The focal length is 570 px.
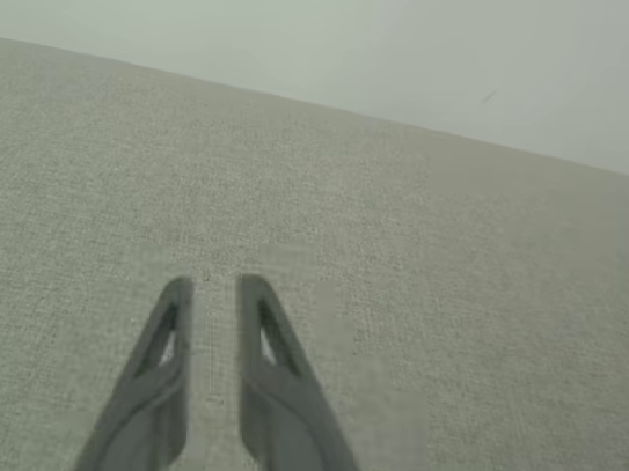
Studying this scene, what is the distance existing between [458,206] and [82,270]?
8.89 inches

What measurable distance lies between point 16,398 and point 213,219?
0.426 ft

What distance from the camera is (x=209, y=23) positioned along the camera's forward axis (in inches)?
23.95

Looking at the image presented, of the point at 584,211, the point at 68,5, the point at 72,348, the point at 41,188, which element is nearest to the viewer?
the point at 72,348

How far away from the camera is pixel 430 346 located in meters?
0.24

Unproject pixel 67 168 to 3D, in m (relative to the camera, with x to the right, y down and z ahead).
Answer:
(-0.126, -0.036, 0.277)

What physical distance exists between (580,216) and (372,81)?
1.074 feet

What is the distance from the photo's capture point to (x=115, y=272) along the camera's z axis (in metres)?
0.23

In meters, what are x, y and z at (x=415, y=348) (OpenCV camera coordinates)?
(0.041, 0.047, 0.241)

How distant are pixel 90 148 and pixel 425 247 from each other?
0.613 ft

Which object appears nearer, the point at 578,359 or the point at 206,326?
the point at 206,326

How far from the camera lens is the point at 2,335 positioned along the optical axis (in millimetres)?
187

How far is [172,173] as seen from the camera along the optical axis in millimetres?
299

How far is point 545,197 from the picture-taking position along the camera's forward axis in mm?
406

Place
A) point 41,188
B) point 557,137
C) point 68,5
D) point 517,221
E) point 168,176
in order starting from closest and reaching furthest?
point 41,188
point 168,176
point 517,221
point 68,5
point 557,137

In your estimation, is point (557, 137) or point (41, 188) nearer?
point (41, 188)

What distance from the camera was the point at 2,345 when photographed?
183mm

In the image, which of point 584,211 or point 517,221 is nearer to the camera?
point 517,221

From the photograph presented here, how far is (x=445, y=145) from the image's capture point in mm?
455

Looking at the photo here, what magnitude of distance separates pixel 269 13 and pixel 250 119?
10.45 inches

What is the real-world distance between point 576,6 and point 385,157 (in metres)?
0.37

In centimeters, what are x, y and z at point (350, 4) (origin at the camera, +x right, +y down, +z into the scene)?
(3.5, -23.9, 61.6)

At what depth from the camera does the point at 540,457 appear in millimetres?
219
